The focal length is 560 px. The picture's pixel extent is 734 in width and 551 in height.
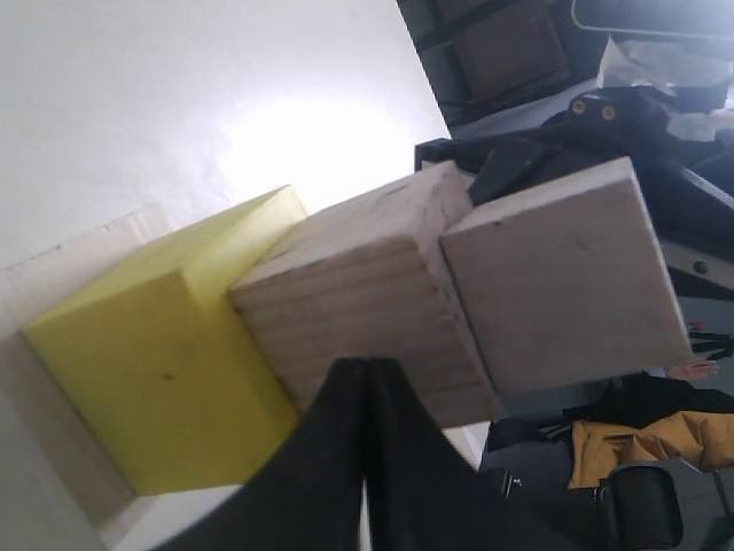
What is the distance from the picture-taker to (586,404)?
5.062 ft

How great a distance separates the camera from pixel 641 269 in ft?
0.348

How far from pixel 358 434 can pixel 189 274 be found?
57 millimetres

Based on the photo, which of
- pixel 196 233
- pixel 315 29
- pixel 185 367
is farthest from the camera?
pixel 315 29

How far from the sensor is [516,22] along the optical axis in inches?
134.12

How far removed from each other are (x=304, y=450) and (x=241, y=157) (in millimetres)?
337

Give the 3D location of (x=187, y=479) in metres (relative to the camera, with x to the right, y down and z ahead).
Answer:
(-0.049, 0.063, 0.157)

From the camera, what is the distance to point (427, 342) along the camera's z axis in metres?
0.118

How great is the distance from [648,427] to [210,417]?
1.519 metres

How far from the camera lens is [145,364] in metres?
0.142

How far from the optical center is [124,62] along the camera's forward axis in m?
0.325

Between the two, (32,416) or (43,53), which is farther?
(43,53)

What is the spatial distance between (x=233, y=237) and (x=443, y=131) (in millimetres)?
753

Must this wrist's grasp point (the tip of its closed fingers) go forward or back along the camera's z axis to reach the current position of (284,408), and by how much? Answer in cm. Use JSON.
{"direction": "forward", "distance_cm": 2.0}

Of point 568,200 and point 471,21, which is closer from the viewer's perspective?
point 568,200

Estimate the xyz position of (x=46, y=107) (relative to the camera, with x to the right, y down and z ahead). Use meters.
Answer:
(-0.152, -0.068, 0.272)

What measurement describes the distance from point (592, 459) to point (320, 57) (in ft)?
3.897

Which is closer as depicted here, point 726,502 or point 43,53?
point 43,53

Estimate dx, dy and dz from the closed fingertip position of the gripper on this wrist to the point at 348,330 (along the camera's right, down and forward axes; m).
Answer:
(-0.005, -0.015, 0.002)

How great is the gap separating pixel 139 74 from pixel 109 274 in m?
0.208

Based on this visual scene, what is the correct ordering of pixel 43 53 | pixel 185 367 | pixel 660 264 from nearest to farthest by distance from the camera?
pixel 660 264
pixel 185 367
pixel 43 53

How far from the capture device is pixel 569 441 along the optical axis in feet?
4.732

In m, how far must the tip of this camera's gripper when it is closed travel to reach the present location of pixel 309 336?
0.020

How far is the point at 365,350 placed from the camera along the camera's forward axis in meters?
0.123

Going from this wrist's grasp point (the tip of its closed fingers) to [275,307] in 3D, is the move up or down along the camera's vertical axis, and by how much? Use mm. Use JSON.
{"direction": "up", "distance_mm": 19}

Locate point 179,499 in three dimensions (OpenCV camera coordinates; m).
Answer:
(-0.088, 0.118, 0.270)

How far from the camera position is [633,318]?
0.110m
